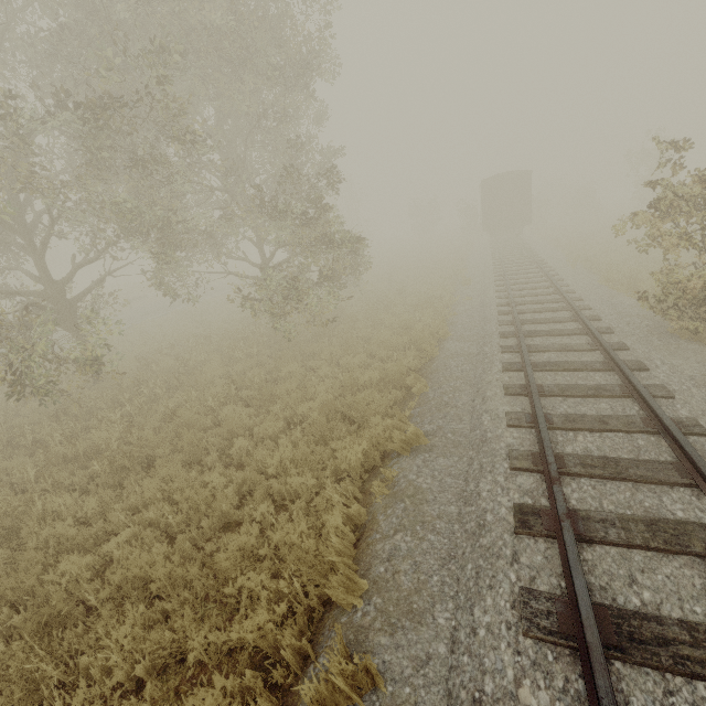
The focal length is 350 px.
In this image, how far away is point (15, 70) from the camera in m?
10.3

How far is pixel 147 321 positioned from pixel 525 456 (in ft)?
80.4

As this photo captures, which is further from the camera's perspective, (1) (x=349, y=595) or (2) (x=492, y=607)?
(1) (x=349, y=595)

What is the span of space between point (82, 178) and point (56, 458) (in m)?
6.56

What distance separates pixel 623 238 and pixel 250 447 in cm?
2641

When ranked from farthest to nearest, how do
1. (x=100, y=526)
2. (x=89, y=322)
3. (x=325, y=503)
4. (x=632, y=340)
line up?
(x=89, y=322)
(x=632, y=340)
(x=100, y=526)
(x=325, y=503)

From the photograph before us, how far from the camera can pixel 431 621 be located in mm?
3305

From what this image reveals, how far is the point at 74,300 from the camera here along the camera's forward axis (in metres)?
11.7

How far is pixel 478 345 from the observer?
9.34m

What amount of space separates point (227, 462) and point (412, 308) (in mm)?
10334

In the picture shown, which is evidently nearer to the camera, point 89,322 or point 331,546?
point 331,546

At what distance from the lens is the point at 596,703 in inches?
96.0

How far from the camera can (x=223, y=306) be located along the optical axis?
918 inches

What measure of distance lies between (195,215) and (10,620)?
9722 millimetres

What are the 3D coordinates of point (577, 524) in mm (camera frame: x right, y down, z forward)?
(2391, 1827, 3760)

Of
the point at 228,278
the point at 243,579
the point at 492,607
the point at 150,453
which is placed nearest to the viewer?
the point at 492,607

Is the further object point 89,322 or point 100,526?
point 89,322

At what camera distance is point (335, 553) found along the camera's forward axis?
4402 mm

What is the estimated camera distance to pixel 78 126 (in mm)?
8195

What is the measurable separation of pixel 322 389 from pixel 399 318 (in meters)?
6.05

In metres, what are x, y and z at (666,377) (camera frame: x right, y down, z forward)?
(5.55, 0.44, 6.24)

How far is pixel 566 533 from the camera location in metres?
3.50

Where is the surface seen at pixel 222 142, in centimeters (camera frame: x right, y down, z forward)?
(-441, -709, 1191)
